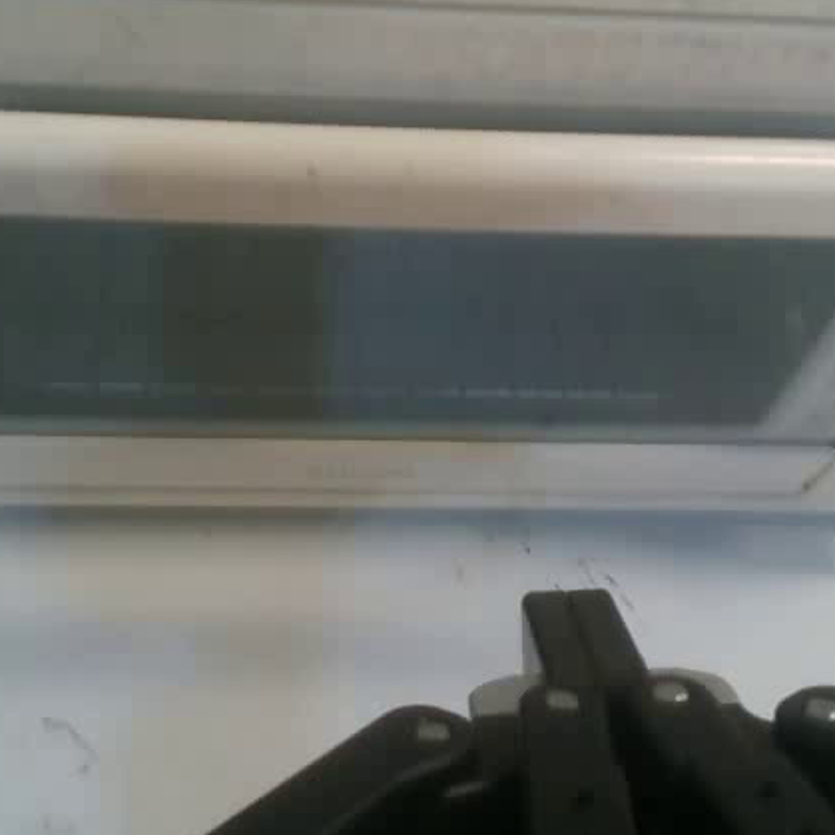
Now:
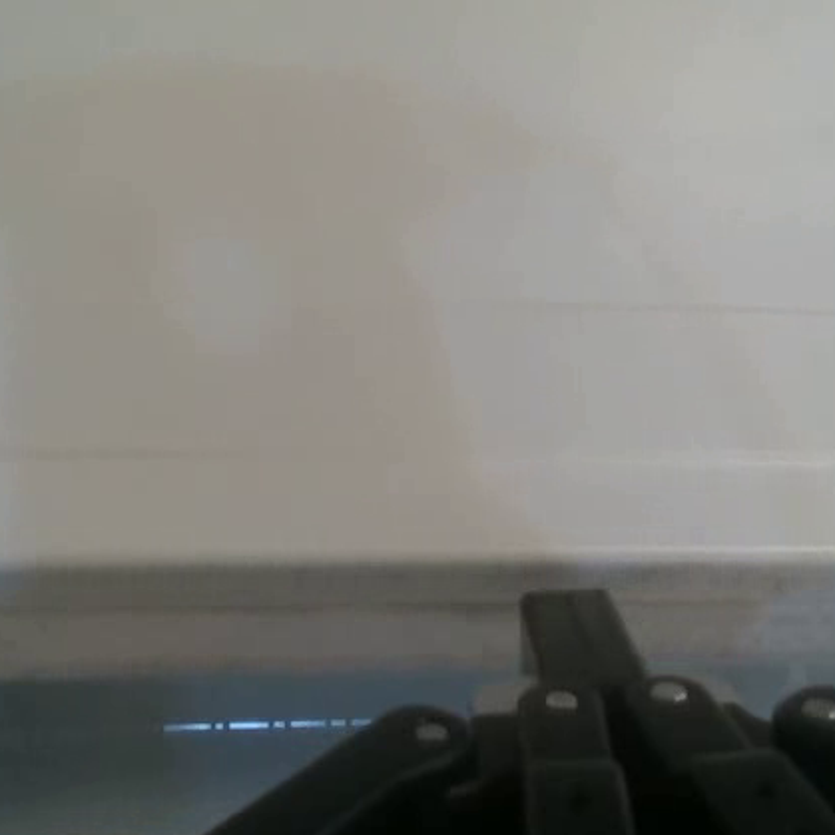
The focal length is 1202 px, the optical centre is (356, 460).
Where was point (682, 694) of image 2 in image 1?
on the gripper
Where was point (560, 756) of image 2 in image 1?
on the gripper
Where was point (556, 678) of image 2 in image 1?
on the gripper
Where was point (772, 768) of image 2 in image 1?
on the gripper
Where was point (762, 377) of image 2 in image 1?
out of view
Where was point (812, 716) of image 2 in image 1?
on the gripper
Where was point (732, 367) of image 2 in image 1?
out of view
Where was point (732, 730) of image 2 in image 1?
on the gripper
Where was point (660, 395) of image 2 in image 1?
out of view
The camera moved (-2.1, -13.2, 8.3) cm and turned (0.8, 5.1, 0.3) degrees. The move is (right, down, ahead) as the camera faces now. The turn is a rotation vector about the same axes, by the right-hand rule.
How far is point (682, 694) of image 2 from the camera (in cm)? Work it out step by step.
In image 1: it moves with the camera, so can't triangulate
Depth ≈ 13.9 cm
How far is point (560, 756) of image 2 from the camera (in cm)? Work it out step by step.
In image 1: it moves with the camera, so can't triangulate
Depth ≈ 12.3 cm
